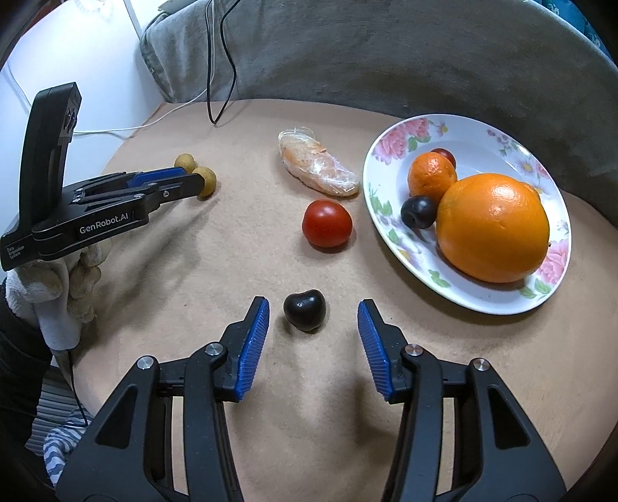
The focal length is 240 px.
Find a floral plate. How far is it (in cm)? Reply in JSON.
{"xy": [479, 147], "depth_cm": 16.4}
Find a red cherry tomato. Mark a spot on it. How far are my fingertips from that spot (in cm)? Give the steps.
Where the fingertips would meet: pixel (312, 309), depth ≈ 12.9 cm
Red cherry tomato: pixel (327, 222), depth ≈ 14.5 cm
Ahead = object depth - fingertip depth = 14.5 - 12.9 = 1.6 cm
Right of the fingertips ≈ 0.9 cm
Down from the fingertips ≈ -5.0 cm
Distance = √(ahead² + right² + down²) = √(1.6² + 0.9² + (-5.0)²) = 5.3 cm
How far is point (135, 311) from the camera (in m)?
0.154
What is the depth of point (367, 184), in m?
0.150
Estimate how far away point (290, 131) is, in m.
0.209
